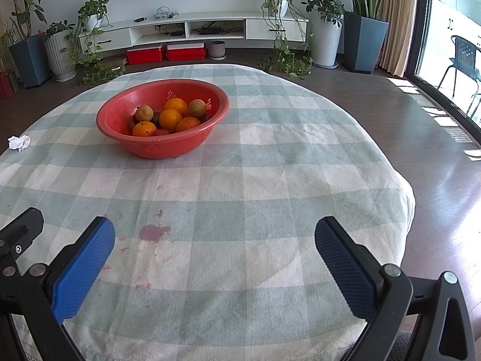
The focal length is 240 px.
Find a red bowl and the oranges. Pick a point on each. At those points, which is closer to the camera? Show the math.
Red bowl: at (161, 143), depth ≈ 29.0 cm
Oranges: at (170, 118), depth ≈ 36.7 cm
Comparison: 29.0 < 36.7
Closer: red bowl
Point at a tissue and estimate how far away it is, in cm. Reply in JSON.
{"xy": [19, 142], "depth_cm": 35.6}
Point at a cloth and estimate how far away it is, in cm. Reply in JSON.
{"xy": [253, 183], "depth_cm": 29.3}
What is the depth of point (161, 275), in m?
0.20
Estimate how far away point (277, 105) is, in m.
0.45
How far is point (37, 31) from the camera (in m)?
1.90
